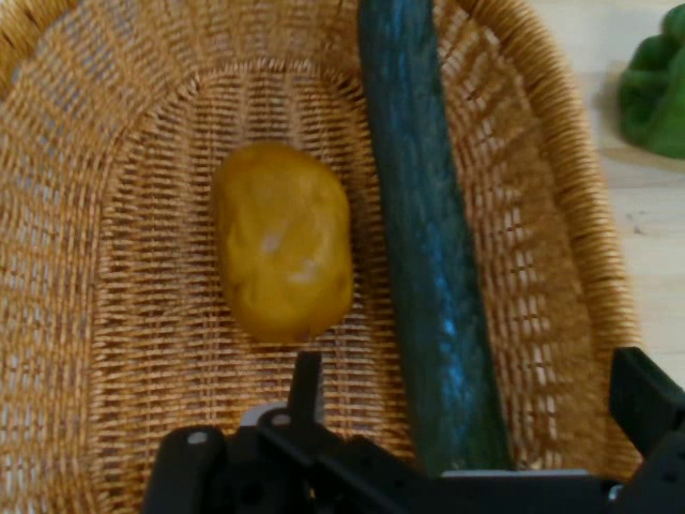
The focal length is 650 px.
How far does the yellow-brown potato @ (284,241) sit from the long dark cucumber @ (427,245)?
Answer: 6.0 centimetres
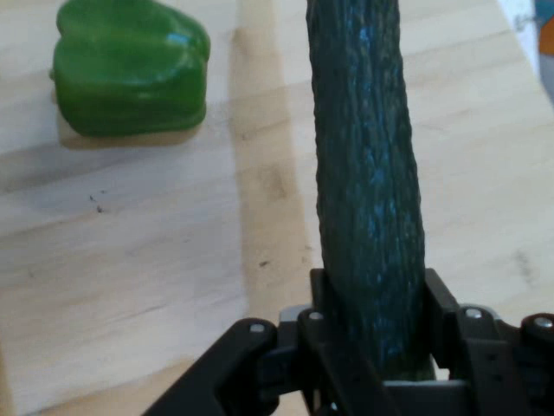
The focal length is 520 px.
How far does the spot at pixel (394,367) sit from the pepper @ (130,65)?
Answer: 19.1 centimetres
